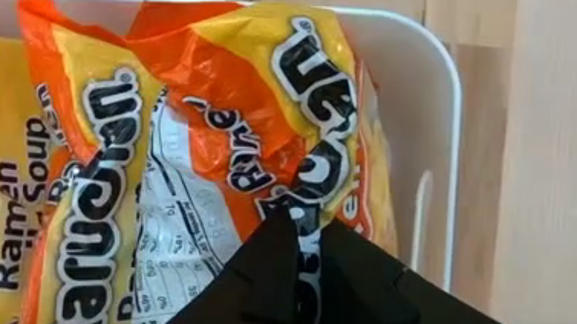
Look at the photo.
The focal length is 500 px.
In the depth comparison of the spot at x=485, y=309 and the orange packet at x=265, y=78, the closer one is the orange packet at x=265, y=78.
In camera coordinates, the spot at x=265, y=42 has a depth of 112 mm.
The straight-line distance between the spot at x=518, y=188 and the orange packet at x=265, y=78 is 143 mm.
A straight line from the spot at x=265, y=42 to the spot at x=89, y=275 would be 71 mm long.
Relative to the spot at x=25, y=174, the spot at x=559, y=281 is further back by 69 mm.
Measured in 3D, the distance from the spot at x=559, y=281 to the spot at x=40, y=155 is 196 mm.
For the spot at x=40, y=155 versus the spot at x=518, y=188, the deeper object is the spot at x=518, y=188.
